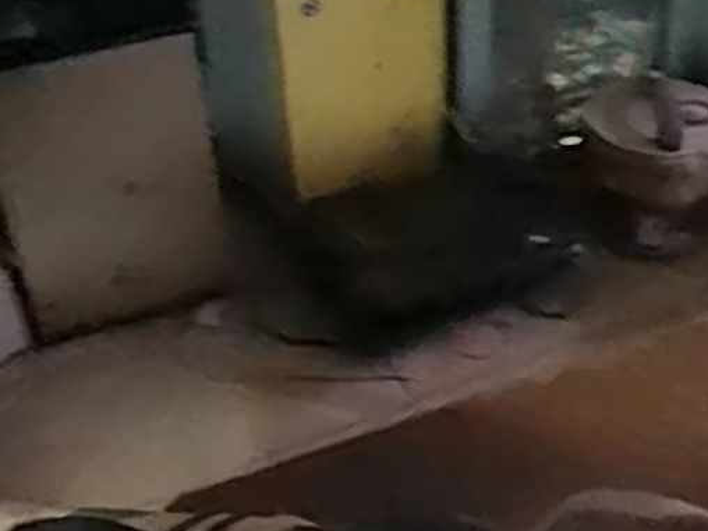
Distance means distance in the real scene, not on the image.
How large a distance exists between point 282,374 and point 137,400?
210mm

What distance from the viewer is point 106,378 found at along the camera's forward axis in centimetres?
157.0

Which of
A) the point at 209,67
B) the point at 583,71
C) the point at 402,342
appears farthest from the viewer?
the point at 583,71

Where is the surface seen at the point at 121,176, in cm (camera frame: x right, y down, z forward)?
(-28.8, -11.1, 139.4)

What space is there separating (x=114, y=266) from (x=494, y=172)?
23.54 inches

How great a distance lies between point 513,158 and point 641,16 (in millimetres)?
477

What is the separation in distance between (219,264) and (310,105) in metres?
0.271

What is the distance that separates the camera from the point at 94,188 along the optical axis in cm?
138.0

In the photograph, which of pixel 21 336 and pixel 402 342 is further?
pixel 402 342

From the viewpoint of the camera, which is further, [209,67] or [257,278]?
[257,278]

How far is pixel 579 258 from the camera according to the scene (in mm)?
1648

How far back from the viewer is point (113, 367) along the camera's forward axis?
62.05 inches

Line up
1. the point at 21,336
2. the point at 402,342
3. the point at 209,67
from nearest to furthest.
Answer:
the point at 209,67, the point at 21,336, the point at 402,342

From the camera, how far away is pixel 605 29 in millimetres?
1969

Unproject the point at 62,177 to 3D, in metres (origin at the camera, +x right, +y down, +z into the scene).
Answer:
(-0.344, -0.104, 1.324)

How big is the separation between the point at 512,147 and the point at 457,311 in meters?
0.271

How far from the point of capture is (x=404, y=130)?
1.797 meters

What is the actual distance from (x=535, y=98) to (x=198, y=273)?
1.850 ft

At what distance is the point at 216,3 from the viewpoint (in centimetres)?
129.1

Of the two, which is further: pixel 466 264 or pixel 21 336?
pixel 466 264

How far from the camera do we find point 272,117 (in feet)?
4.775

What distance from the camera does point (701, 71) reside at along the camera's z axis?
5.820 feet

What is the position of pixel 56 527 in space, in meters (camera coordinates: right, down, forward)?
(-0.094, 0.082, 0.357)
